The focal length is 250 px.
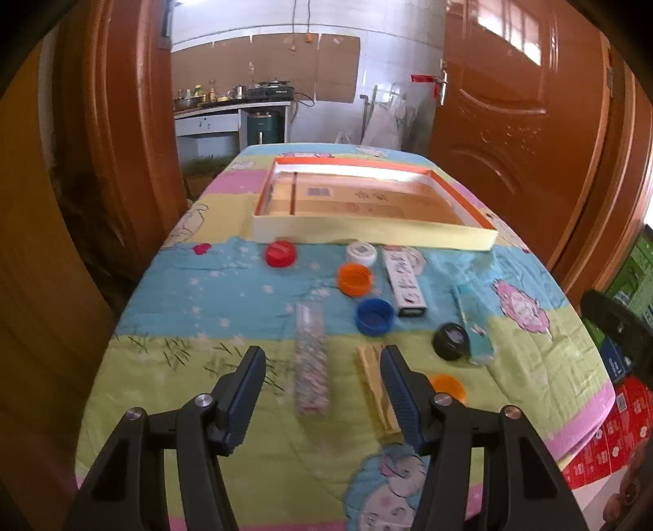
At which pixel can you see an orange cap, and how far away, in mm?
(355, 279), 216 mm

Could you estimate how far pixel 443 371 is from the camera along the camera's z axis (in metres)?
0.161

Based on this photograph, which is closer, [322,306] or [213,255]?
[322,306]

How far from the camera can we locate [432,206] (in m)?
0.349

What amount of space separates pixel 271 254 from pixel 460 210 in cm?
29.9

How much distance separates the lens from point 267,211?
0.299 metres

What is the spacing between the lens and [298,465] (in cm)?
11.4

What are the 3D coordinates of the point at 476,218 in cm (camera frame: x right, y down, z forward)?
(22.0, -9.7, 30.6)

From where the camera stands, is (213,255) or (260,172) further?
(260,172)

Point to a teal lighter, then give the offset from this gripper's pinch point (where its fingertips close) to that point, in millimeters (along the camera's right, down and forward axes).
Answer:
[473, 322], offset (127, -3, 54)

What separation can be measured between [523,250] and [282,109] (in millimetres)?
1695

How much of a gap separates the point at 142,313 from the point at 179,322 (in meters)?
0.043

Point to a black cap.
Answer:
(450,341)

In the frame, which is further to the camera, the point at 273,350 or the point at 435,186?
the point at 435,186

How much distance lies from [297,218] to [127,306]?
7.39 inches

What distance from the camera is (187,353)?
156 mm

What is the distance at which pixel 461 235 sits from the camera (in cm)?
26.3

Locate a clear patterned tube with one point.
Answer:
[311,360]

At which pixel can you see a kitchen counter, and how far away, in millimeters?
(229, 107), 1246 millimeters

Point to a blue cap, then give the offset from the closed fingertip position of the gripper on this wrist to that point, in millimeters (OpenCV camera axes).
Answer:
[374,316], offset (39, -11, 61)

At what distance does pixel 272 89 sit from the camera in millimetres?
1233

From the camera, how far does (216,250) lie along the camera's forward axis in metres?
0.241

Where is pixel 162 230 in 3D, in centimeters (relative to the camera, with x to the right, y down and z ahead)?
(-20.1, -6.8, 25.9)
